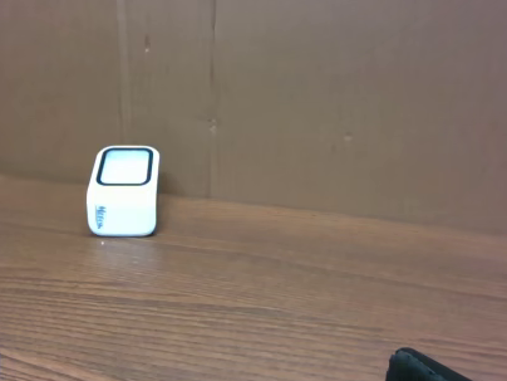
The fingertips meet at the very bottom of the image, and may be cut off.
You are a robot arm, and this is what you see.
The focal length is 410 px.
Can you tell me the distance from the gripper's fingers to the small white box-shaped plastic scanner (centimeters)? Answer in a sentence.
The fingertips are 44.5 cm from the small white box-shaped plastic scanner.

